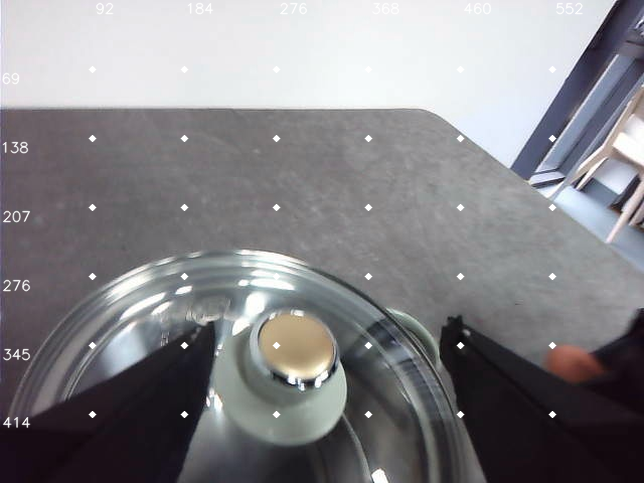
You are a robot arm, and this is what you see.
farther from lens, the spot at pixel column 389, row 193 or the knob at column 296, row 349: the spot at pixel column 389, row 193
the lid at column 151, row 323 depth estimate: 12 inches
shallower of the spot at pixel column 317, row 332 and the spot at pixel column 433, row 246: the spot at pixel column 317, row 332
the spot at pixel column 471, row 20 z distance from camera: 37 inches
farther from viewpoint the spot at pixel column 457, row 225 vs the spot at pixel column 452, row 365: the spot at pixel column 457, row 225
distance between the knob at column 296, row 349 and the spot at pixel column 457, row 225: 22 inches
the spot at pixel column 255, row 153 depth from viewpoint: 27 inches
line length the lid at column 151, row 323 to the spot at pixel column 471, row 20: 36 inches
